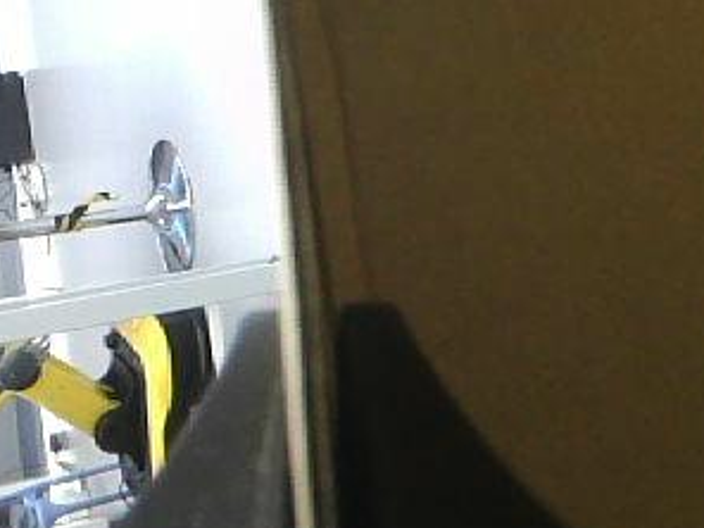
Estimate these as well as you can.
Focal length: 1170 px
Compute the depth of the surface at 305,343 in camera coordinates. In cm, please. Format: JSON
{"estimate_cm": 10.7}

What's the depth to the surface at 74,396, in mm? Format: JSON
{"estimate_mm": 3101}

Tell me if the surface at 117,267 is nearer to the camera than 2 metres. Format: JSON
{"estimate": false}

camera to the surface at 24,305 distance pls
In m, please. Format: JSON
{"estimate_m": 1.671}

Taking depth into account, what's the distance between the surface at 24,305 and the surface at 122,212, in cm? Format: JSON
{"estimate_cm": 176.0}

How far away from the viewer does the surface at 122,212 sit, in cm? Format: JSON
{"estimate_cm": 340.7}

